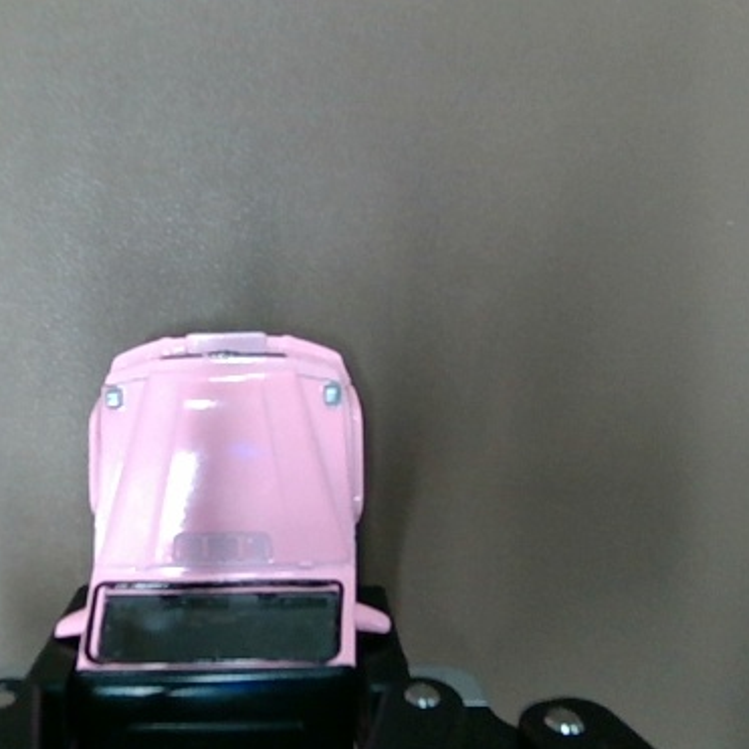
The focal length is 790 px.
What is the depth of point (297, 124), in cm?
16.9
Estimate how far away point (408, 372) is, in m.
0.169
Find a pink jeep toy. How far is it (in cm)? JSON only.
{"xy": [225, 437], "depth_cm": 13.8}
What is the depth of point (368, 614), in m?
0.139
